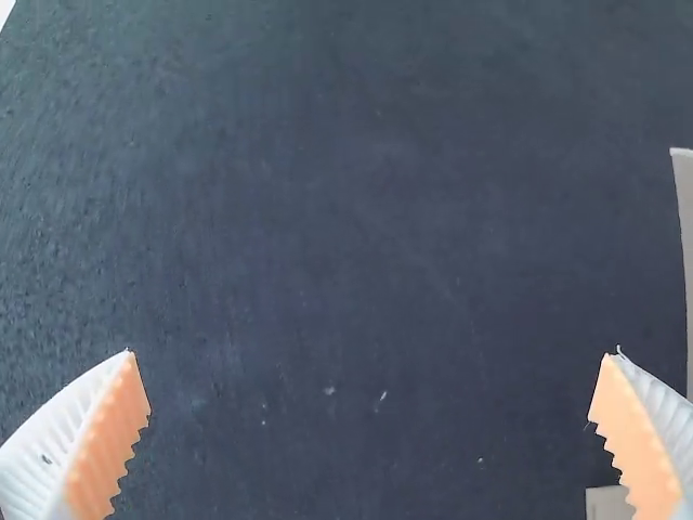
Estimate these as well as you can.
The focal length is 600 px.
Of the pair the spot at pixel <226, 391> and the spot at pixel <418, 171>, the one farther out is the spot at pixel <418, 171>.
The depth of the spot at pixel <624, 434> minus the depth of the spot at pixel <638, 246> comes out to -21.2 cm.
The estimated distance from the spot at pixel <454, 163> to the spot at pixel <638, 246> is 12.0 cm.
